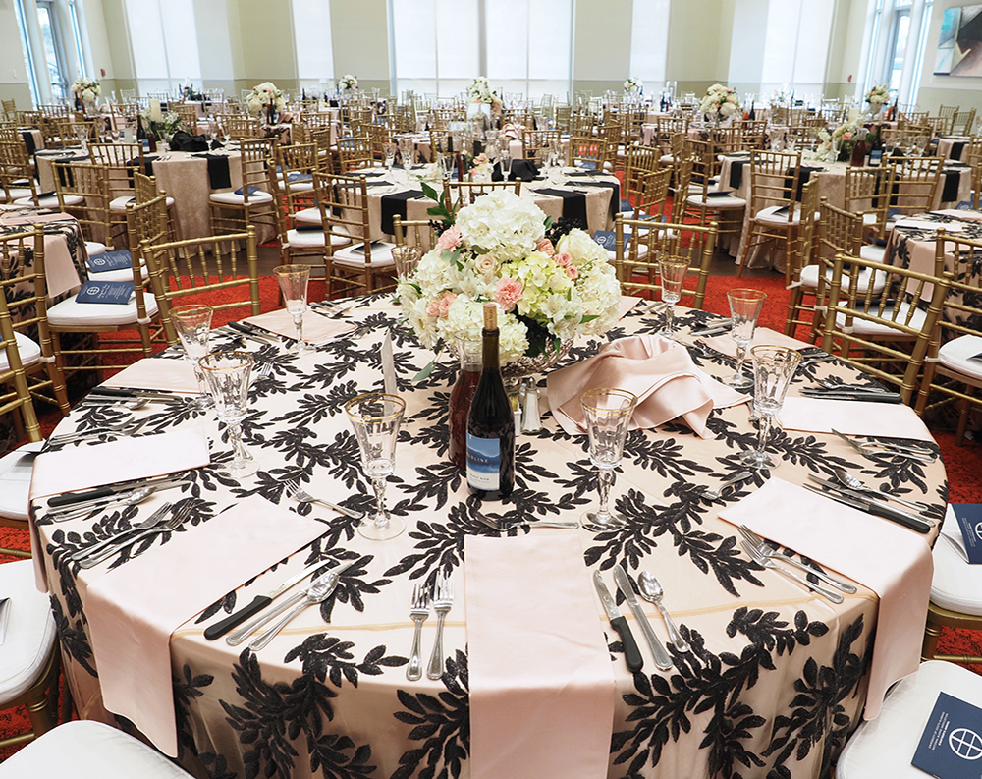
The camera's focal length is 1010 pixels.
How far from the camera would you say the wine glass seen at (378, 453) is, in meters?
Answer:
approximately 1.342 m
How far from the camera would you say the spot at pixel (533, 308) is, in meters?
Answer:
approximately 1.524 m
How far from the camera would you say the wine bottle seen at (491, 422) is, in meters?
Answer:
approximately 1.416 m
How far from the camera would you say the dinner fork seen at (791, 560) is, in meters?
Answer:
approximately 1.336 m
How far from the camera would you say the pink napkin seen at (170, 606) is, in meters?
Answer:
approximately 1.247 m
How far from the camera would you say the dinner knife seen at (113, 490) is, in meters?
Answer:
approximately 1.472 m
